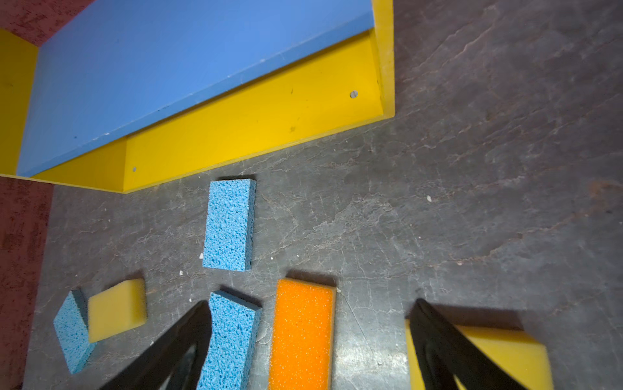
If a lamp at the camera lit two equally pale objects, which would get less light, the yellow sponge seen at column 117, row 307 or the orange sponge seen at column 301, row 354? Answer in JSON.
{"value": "the yellow sponge"}

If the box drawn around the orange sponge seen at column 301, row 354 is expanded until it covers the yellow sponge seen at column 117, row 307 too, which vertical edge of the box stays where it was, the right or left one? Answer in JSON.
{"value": "right"}

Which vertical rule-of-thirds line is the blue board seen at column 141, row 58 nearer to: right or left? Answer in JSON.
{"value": "left"}

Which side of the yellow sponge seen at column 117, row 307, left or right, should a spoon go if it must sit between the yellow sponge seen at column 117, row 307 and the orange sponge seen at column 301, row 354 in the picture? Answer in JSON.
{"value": "right"}

